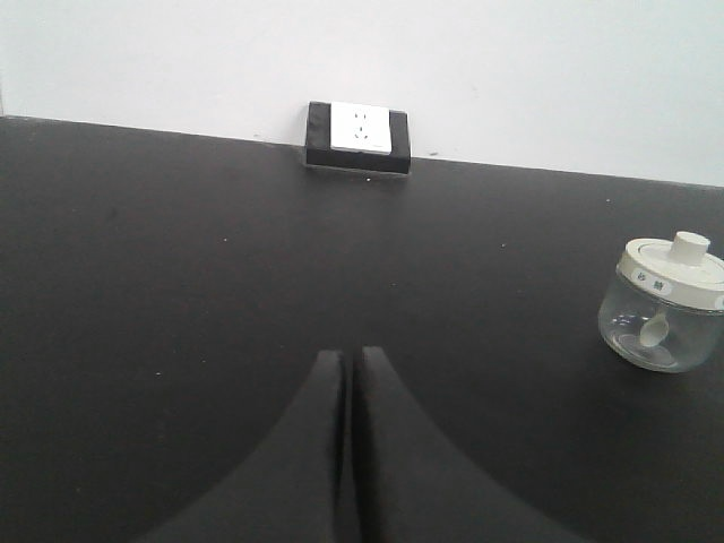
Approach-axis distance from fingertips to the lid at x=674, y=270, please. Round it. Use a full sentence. For the fingertips to be even with the lid at x=674, y=270, the arm must advance 10in.
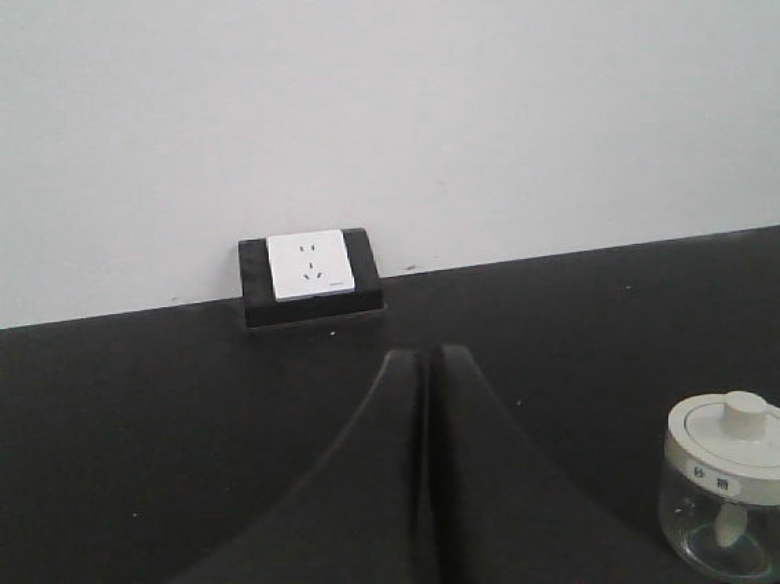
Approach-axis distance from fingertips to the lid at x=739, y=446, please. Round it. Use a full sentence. For the fingertips to be even with the lid at x=739, y=446, the arm must advance 8in.
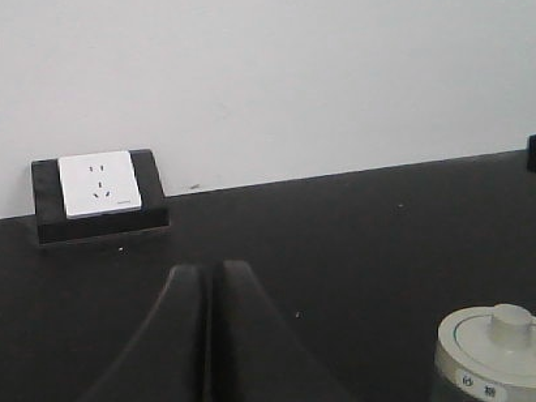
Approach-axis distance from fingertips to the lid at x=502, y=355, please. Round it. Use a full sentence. For the fingertips to be even with the lid at x=502, y=355, the arm must advance 8in.
